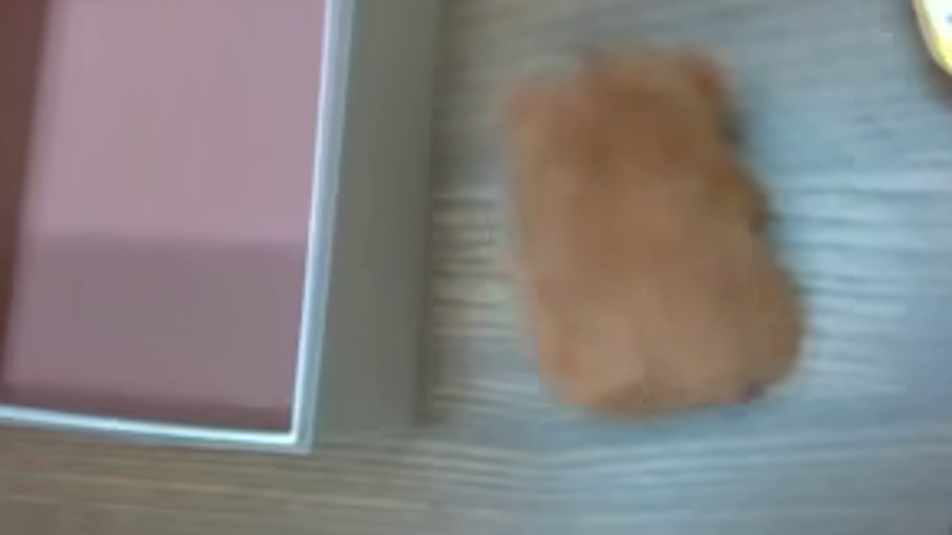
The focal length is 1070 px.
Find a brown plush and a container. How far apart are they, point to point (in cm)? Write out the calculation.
Brown plush: pixel (654, 287), depth ≈ 28.1 cm
Container: pixel (123, 257), depth ≈ 43.0 cm
Difference in the image plane ≈ 18.2 cm
Depth difference = 43.0 - 28.1 = 14.9 cm
Total distance = √(difference in the image plane² + depth difference²) = √(18.2² + 14.9²) = 23.5 cm
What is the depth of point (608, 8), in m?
0.379
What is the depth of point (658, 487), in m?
0.340
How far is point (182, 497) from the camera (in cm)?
40.1
